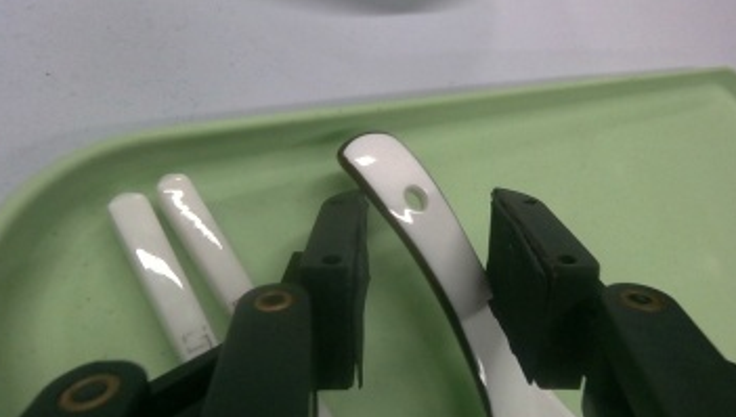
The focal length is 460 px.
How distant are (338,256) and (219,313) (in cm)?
3.7

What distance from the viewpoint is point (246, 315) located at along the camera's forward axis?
62 mm

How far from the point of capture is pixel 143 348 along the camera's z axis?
87mm

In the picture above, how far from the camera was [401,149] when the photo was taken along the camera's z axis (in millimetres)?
105

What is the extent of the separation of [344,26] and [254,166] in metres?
0.065

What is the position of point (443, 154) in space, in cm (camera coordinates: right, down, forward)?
(2.3, -1.7, 14.0)

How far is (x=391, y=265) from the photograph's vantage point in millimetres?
118

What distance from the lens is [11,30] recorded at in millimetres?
100

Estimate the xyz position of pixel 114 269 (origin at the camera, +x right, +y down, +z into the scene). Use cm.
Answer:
(-4.9, 1.2, 8.9)

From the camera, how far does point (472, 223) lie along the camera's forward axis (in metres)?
0.136

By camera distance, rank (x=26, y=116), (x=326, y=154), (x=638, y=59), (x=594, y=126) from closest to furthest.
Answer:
(x=26, y=116)
(x=326, y=154)
(x=594, y=126)
(x=638, y=59)

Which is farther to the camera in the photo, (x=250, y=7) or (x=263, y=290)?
(x=250, y=7)

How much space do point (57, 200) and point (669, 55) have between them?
312 mm

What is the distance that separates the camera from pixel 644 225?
0.587ft

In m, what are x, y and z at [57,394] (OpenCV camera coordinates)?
(-0.034, 0.020, 0.051)

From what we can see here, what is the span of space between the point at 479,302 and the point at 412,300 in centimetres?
2.8

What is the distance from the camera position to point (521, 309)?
7.9 centimetres

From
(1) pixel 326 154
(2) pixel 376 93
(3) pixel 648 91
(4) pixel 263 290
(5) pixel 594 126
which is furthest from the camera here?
(3) pixel 648 91

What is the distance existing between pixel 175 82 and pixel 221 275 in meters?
0.052

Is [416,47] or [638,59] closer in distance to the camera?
[416,47]

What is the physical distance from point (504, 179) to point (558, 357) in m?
0.085

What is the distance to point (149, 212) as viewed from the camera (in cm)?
9.0
